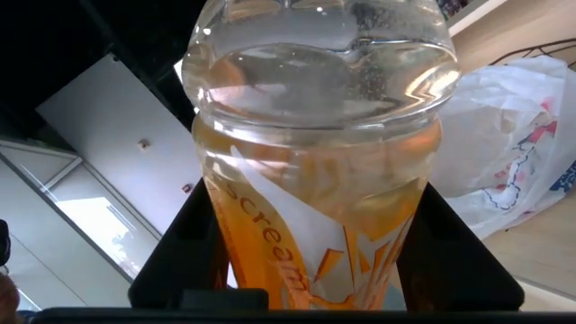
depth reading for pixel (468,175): 48.0 cm
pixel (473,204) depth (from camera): 41.7 cm
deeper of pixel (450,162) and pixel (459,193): pixel (450,162)
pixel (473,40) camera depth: 72.7 cm
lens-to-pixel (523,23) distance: 61.4 cm
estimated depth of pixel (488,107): 47.5 cm
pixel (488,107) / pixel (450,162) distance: 11.4 cm
